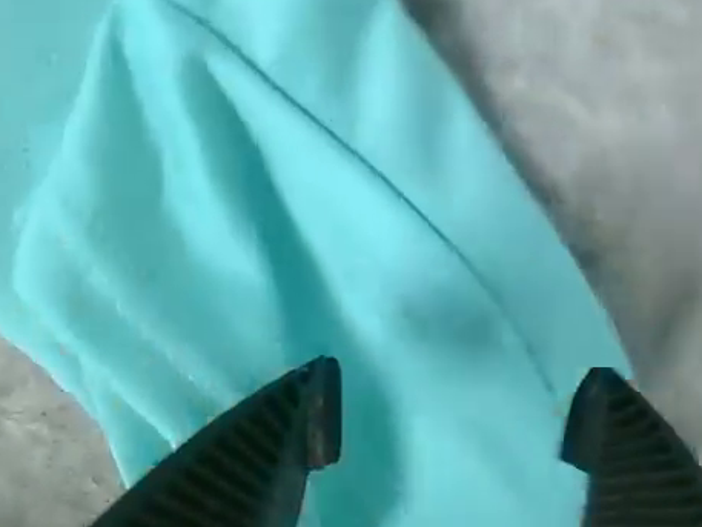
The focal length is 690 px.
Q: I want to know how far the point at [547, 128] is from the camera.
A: 132 millimetres.
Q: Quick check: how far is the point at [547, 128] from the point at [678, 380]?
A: 70 millimetres.
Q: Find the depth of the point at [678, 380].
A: 157 millimetres.
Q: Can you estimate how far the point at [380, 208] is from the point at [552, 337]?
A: 46 millimetres.
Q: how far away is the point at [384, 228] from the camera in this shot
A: 135 millimetres.
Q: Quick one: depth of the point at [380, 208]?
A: 133 millimetres.
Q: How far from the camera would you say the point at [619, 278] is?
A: 145 millimetres.
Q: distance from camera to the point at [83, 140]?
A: 143 millimetres.
